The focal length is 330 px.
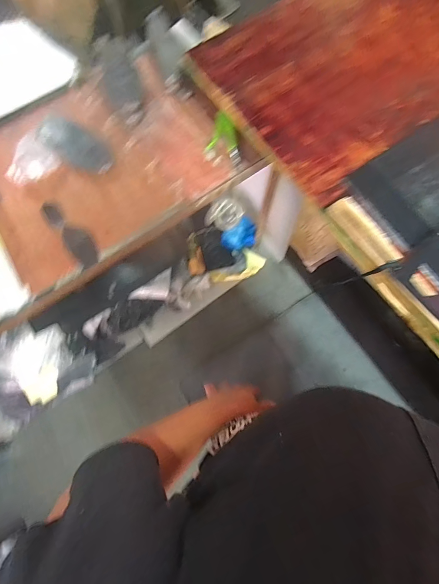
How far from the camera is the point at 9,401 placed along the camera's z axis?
1110 mm

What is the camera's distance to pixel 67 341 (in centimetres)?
111.4

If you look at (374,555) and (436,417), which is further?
(436,417)

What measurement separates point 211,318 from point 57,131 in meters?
0.838

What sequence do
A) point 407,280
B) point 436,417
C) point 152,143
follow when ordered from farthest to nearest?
point 436,417 → point 152,143 → point 407,280

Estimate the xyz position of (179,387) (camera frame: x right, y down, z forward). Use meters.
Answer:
(-0.161, 0.383, 1.334)

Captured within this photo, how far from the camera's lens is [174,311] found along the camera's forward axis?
1252mm

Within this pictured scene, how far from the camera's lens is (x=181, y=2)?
5.661 ft

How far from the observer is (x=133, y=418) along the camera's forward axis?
1276 millimetres

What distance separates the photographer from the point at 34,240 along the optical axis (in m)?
0.753

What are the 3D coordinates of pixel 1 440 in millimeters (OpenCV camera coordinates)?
(-748, 510, 1140)

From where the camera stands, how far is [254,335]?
4.511 feet

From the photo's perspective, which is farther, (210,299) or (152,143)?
(210,299)

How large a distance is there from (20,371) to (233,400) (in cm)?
86.9

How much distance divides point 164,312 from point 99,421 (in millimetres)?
468

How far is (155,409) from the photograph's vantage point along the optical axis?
1306 mm

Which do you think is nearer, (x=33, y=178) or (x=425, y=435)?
(x=425, y=435)

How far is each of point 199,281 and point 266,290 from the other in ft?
1.019

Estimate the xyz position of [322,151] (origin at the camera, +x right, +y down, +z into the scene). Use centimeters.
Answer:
(17.8, -24.3, 57.3)

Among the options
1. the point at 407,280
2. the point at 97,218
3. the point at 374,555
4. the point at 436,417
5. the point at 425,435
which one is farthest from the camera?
the point at 436,417

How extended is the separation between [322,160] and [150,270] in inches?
30.72

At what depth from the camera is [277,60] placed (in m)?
0.630

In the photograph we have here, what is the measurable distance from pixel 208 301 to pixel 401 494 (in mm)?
1109
